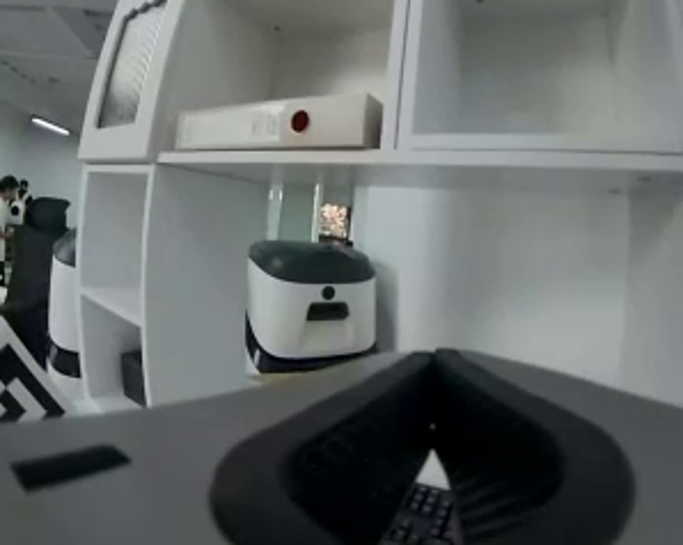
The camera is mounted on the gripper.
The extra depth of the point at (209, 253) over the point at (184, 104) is 0.12 m.
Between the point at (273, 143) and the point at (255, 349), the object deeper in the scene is the point at (255, 349).
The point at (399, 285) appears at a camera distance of 1.47 m.
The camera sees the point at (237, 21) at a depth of 0.56 m.
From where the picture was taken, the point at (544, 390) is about 0.08 m away.
